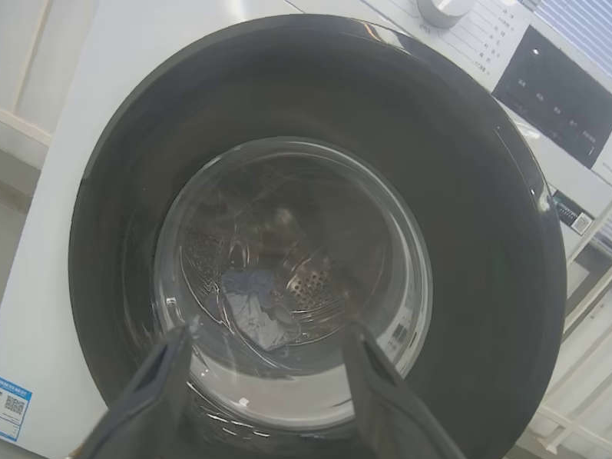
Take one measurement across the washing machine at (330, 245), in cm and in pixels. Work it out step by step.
Physical size ≈ 50.6 cm
Opposite edges: (47, 155), (562, 319)
Apparent size = sqrt((562 - 47)^2 + (319 - 155)^2) = 540 px
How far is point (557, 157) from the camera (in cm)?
40.1
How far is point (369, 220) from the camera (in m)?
0.42
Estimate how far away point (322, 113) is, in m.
0.33
